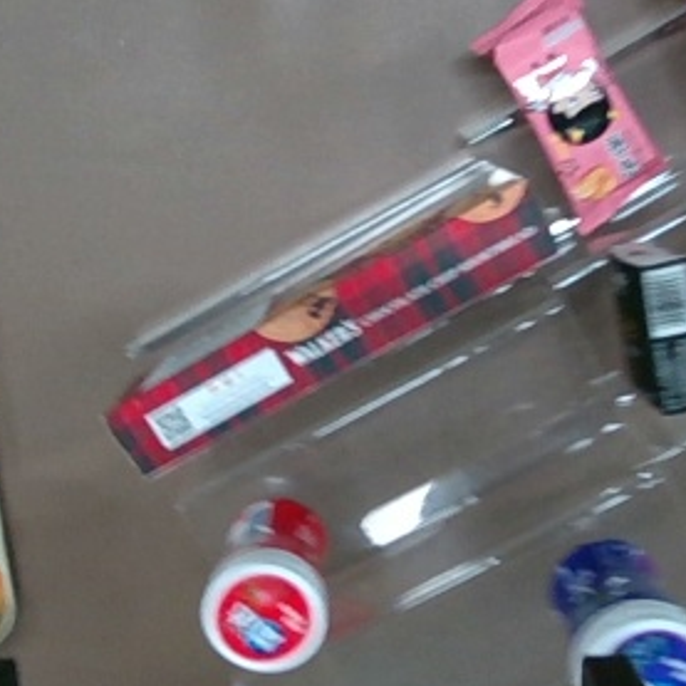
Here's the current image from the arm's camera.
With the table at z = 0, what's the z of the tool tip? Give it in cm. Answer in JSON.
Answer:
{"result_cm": 42.7}
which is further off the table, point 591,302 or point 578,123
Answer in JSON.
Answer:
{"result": "point 578,123"}
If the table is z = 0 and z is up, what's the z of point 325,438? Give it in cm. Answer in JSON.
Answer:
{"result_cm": 0.0}
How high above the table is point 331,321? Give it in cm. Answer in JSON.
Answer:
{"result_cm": 10.9}
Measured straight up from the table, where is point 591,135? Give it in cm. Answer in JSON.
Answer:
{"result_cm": 6.3}
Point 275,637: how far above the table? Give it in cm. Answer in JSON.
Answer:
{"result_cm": 16.8}
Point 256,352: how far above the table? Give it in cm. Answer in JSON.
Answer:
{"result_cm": 11.0}
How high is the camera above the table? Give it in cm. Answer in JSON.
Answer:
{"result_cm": 56.8}
